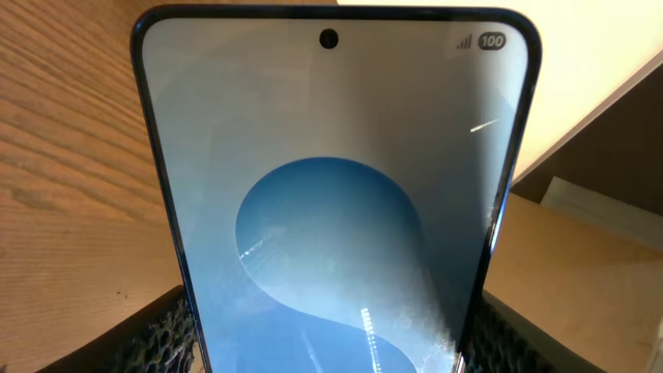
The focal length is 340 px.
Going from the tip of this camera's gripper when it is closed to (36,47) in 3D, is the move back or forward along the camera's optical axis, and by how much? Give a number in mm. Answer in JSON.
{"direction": "forward", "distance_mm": 105}

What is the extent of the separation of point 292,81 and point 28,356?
0.37 metres

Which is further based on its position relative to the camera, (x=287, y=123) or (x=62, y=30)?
(x=62, y=30)

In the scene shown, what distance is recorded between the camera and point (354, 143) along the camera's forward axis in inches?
2.69

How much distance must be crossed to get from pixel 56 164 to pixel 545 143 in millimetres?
664

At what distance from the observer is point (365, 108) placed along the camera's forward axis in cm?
6.5

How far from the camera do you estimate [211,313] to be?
8.7 cm

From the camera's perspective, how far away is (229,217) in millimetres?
76

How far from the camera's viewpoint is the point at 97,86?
9.44 inches

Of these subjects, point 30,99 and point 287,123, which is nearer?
point 287,123

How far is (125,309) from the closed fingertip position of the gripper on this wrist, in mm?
359

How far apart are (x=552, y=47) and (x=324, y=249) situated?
416mm

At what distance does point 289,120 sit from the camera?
67mm

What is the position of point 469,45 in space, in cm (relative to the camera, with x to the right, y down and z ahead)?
(2.5, -2.6, 6.0)

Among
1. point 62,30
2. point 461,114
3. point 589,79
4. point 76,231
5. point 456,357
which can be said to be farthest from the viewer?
point 589,79

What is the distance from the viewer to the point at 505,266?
85.7 centimetres

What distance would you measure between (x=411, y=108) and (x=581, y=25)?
1.253 feet

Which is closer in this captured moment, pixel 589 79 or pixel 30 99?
pixel 30 99

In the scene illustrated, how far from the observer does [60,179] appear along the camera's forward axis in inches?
9.60

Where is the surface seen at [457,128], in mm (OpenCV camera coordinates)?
(24, -11, 66)

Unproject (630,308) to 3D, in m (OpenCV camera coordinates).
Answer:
(0.678, 0.278, 0.762)

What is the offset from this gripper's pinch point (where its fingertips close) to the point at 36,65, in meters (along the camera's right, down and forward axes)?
(-0.181, -0.108, 0.109)

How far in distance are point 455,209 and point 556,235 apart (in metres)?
0.94

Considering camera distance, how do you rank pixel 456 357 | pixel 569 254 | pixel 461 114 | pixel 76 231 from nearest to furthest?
pixel 461 114 < pixel 456 357 < pixel 76 231 < pixel 569 254

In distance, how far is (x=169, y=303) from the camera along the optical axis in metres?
0.08

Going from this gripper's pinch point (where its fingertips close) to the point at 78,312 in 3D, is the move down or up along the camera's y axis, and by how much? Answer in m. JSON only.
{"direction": "down", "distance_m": 0.082}

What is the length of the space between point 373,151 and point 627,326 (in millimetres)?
1008
